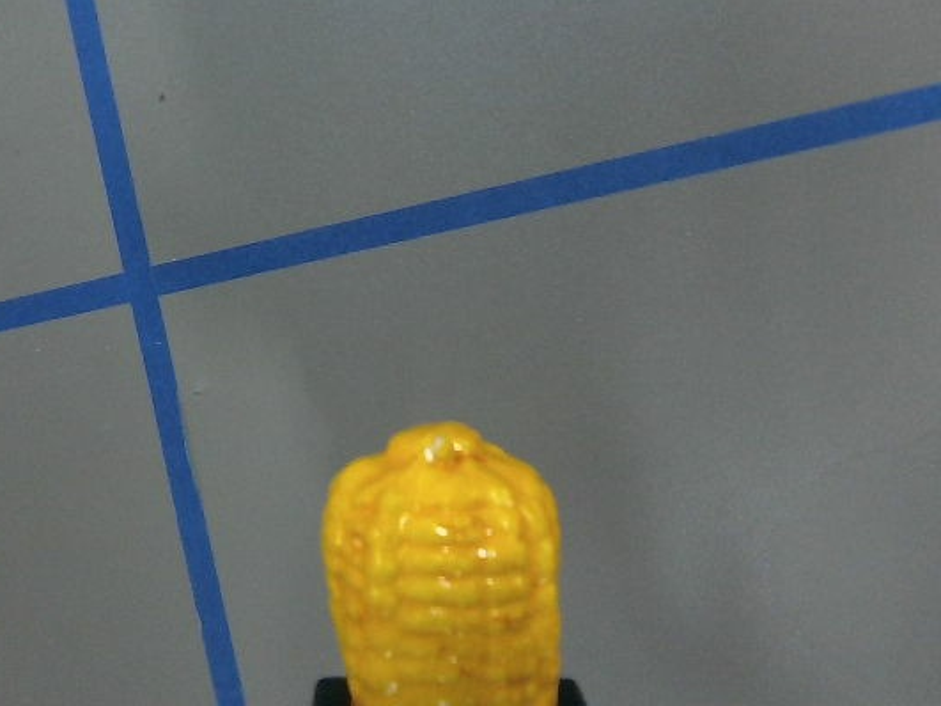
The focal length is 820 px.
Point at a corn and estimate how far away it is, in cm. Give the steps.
Position in the image: (438, 524)
Edges: (325, 564), (559, 564)
Apparent size = 559 - 325 = 234 px
Actual size ≈ 4.1 cm
Depth = focal length · actual size / apparent size = 820 · 4.1 / 234 = 14.4 cm
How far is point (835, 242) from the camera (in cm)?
23.5
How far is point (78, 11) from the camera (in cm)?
26.6
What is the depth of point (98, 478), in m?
0.275
